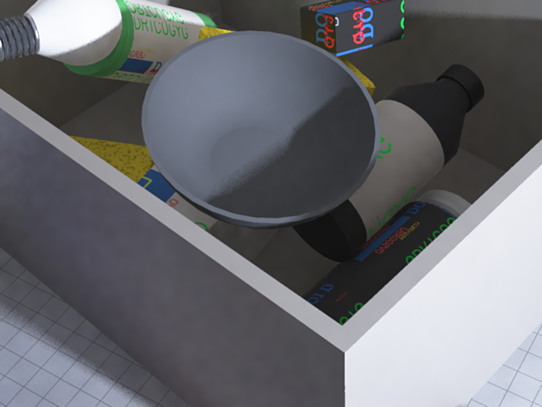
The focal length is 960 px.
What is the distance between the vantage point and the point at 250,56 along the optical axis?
0.572 metres

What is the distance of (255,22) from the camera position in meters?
0.823

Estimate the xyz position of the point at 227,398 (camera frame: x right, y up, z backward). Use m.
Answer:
(-0.024, -0.107, -0.531)

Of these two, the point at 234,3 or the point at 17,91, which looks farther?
the point at 234,3

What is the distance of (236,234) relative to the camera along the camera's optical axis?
62.3 centimetres

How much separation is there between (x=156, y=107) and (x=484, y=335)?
222 millimetres

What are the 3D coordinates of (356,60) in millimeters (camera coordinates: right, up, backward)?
(67, 112, -756)

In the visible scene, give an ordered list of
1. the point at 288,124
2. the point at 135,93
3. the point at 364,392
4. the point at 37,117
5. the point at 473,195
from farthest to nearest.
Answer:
1. the point at 135,93
2. the point at 473,195
3. the point at 288,124
4. the point at 37,117
5. the point at 364,392

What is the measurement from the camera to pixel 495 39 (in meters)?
0.642

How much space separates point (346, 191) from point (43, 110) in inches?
12.66

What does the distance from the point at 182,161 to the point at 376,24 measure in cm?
18.4

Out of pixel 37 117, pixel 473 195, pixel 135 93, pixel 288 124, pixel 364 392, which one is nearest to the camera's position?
pixel 364 392

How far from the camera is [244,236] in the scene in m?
0.634

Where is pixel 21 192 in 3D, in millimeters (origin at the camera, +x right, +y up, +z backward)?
(-151, 6, -585)

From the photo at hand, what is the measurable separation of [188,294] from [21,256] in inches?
8.60

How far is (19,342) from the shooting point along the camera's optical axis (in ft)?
2.059

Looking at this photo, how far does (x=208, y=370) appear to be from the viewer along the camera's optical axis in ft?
1.734

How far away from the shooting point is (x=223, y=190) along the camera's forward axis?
1.804 ft

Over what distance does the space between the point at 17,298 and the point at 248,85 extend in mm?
221

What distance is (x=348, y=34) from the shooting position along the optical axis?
63.5cm

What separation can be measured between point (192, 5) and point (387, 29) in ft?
0.735

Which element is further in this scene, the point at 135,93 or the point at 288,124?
the point at 135,93
